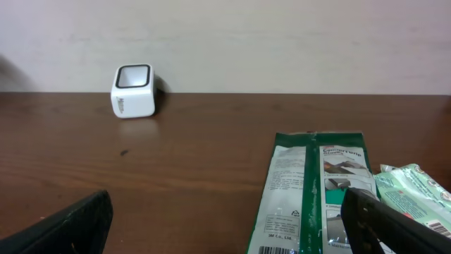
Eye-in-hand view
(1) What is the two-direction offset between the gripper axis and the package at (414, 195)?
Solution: right by 0.234 metres / down by 0.122 metres
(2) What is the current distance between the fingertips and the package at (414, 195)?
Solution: 0.302 metres
